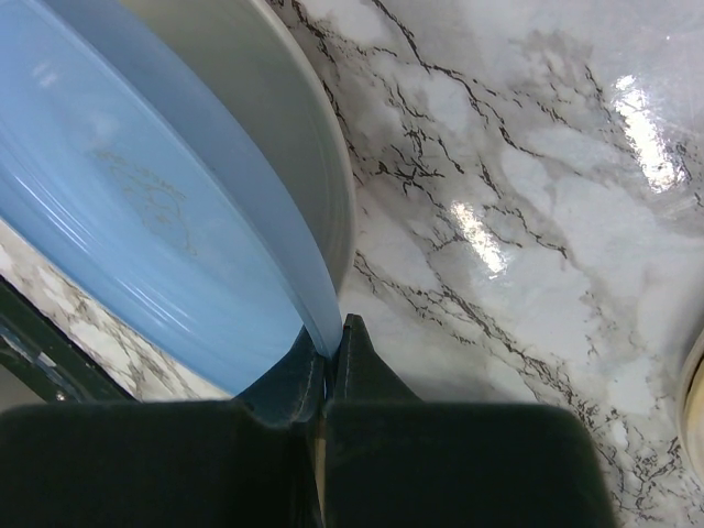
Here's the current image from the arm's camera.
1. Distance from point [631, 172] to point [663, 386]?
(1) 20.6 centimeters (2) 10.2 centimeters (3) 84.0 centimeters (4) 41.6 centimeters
2
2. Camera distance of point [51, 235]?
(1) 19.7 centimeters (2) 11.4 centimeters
1
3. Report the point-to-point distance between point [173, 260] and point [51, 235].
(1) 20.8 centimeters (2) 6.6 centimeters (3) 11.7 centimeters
2
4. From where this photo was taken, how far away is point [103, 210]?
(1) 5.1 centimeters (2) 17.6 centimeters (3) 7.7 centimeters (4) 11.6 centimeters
2
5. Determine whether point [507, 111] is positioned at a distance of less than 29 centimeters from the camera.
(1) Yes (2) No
1
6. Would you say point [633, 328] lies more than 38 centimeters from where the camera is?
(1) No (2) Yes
1
